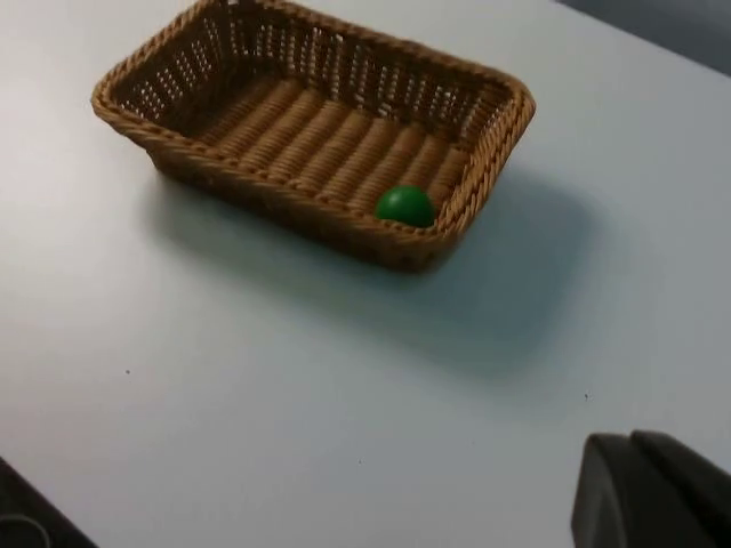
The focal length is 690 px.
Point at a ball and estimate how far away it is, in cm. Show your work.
Location: (406, 206)
Opposite edges: (379, 198), (436, 211)
Size in pixels = sqrt((436 - 379)^2 + (211 - 198)^2) = 58 px
True size: about 4.2 cm
Distance = focal length * true size / size in pixels = 690 * 4.2 / 58 = 50.0 cm
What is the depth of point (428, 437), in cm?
42.5
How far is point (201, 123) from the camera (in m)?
0.580
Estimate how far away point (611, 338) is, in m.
0.478
